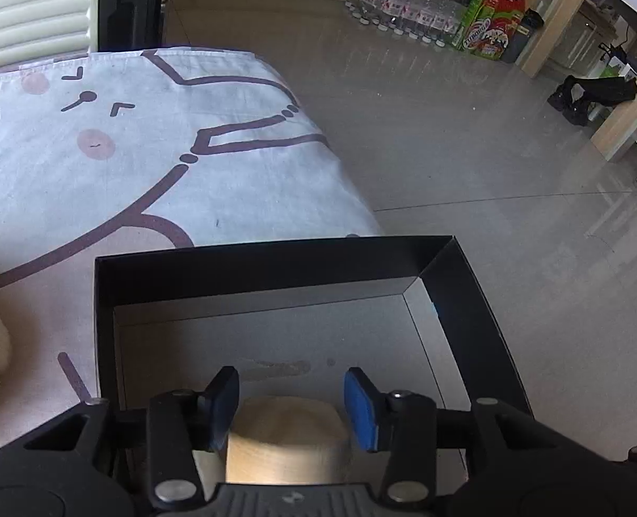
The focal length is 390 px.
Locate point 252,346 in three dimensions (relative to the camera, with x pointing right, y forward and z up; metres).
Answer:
(-0.038, 0.220, -0.051)

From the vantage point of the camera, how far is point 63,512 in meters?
0.04

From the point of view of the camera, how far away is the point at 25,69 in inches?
11.41

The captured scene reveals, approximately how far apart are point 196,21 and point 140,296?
3.096 feet

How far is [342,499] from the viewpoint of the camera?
57mm

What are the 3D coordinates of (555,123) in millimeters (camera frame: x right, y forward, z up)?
(895, 1224, 518)

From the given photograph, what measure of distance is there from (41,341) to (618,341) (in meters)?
0.94

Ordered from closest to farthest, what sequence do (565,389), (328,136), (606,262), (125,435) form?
(125,435), (565,389), (328,136), (606,262)

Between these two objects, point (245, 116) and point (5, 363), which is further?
point (245, 116)

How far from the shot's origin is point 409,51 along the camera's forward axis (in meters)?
1.10

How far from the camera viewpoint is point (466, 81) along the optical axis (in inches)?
43.53

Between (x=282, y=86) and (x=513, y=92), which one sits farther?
(x=513, y=92)

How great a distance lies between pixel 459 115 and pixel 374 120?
307mm

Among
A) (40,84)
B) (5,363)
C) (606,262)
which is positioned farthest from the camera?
(606,262)

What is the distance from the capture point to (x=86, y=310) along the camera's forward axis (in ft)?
0.66

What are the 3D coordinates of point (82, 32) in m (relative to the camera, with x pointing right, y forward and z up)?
(-0.252, 0.322, 0.256)

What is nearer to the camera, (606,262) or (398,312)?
(398,312)

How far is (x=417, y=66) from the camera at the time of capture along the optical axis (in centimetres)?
103.6

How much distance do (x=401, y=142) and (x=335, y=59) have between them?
33.1 centimetres

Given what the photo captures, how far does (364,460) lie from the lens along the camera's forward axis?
0.20 metres

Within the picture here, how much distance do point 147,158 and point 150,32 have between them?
0.22 metres

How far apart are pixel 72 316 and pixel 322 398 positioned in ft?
0.51

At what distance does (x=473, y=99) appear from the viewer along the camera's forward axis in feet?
3.36
